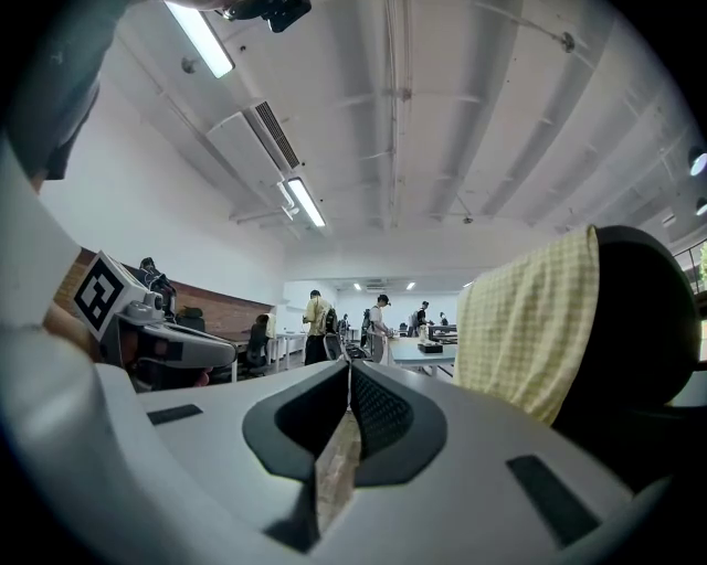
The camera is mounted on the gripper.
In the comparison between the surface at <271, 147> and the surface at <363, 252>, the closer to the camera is the surface at <271, 147>.
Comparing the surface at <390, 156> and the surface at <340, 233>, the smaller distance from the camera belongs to the surface at <390, 156>.
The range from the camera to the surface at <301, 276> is 15 ft.
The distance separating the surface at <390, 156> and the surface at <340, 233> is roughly 8 ft.
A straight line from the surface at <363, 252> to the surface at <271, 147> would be 10 ft long.
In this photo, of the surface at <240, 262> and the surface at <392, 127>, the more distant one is the surface at <240, 262>.
